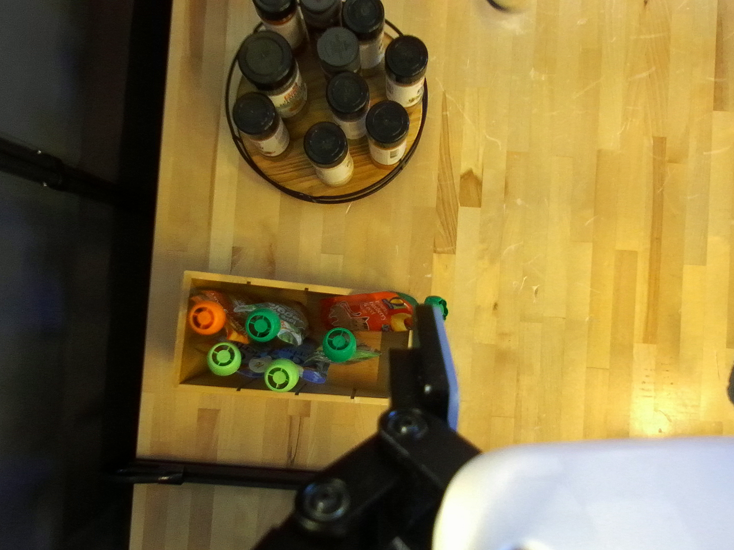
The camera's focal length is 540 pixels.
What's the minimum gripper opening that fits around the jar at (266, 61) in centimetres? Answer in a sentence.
To fit around the jar at (266, 61), the fingers should spread 4.7 centimetres.
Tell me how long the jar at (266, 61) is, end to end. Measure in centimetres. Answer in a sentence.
Physically, the jar at (266, 61) is about 9.2 centimetres in length.
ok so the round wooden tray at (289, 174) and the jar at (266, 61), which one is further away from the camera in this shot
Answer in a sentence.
Between the round wooden tray at (289, 174) and the jar at (266, 61), the more distant from the lens is the round wooden tray.
